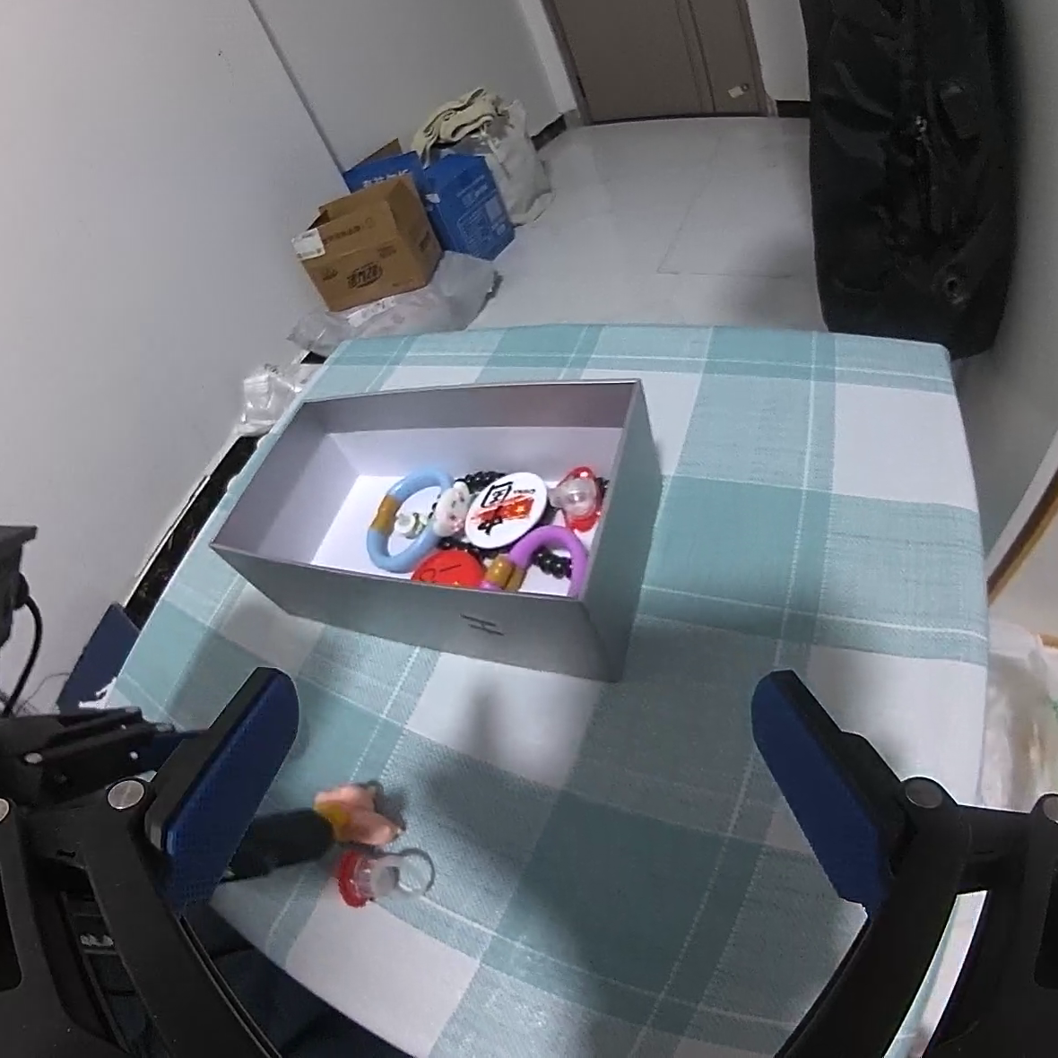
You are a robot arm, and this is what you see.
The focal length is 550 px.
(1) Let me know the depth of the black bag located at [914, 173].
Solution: About 24.6 cm from the camera.
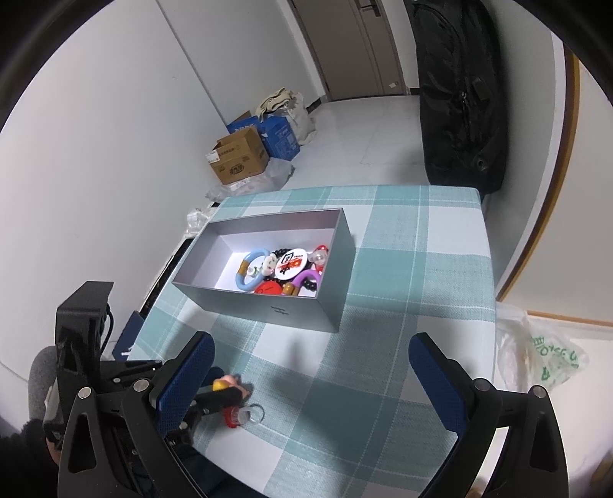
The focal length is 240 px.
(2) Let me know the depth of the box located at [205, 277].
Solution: About 28.1 cm from the camera.
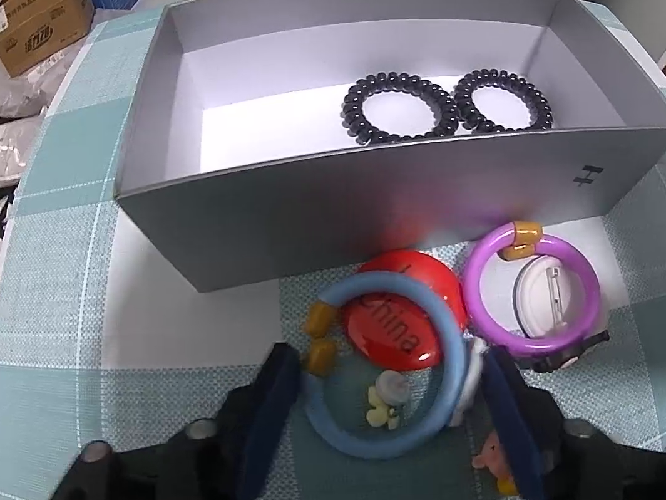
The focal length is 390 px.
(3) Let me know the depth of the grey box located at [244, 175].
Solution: About 7.9 cm from the camera.
